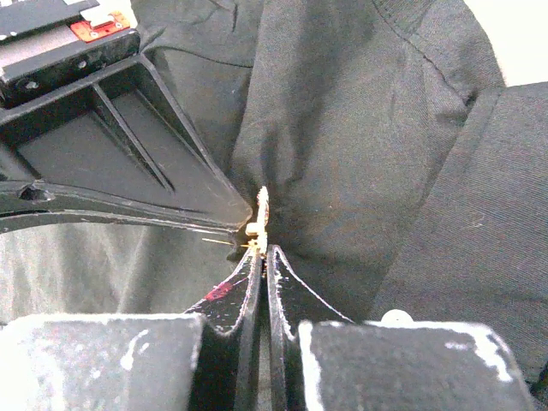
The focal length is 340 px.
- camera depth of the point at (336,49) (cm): 16.1
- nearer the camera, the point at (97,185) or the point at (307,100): point at (97,185)
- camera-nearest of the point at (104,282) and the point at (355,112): point at (355,112)
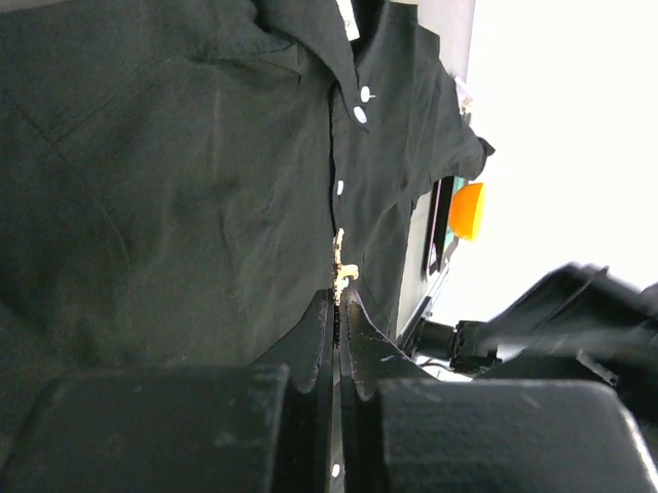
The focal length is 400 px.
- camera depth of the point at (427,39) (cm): 46.5
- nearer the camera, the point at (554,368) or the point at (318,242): point at (554,368)
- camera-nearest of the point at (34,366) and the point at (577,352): point at (34,366)
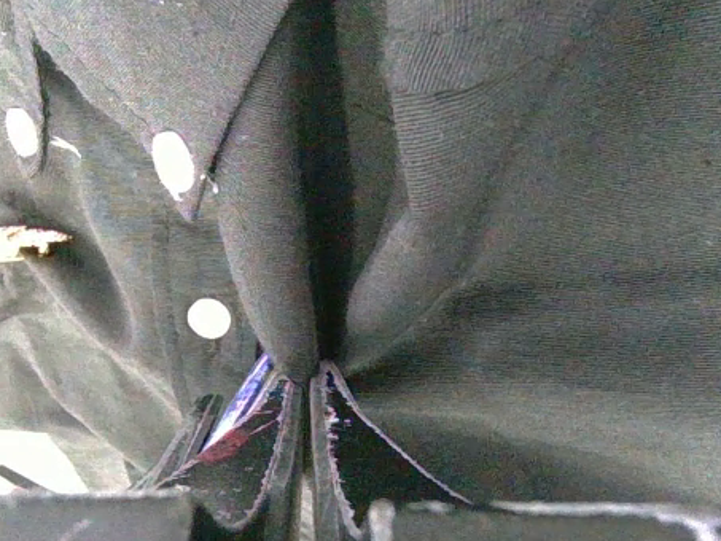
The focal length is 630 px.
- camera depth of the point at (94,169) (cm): 16.1
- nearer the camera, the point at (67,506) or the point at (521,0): point at (67,506)
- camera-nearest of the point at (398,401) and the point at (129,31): point at (129,31)
